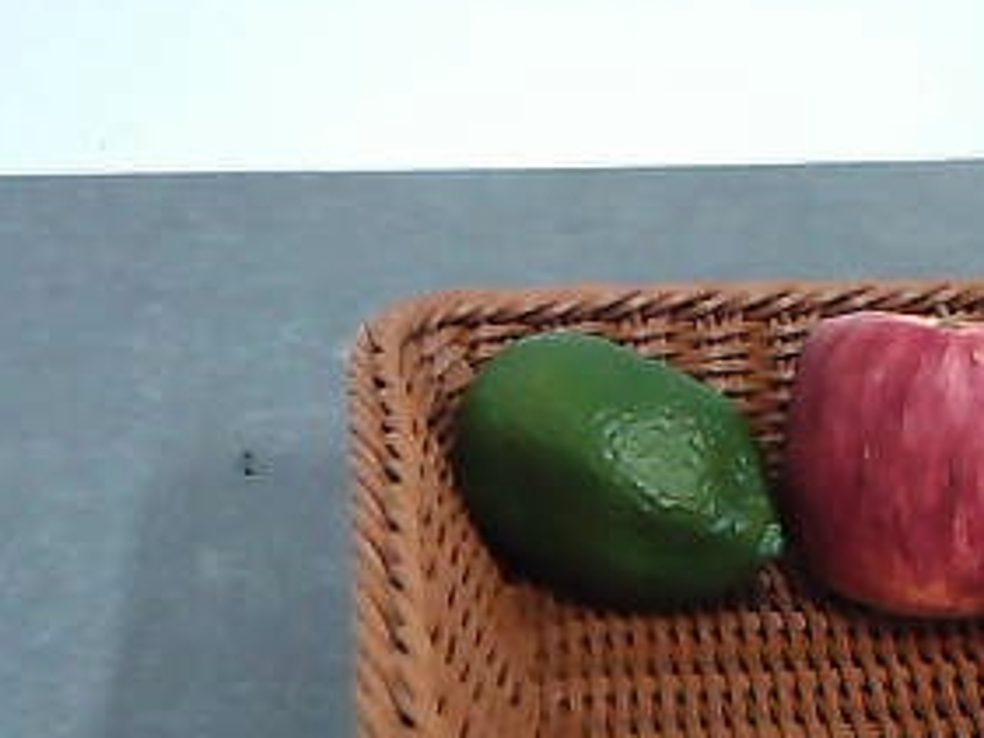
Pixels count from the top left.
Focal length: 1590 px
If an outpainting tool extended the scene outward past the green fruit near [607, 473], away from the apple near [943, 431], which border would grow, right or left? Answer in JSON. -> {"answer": "left"}
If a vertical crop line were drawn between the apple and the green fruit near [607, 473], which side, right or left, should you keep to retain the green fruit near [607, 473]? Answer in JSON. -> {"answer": "left"}
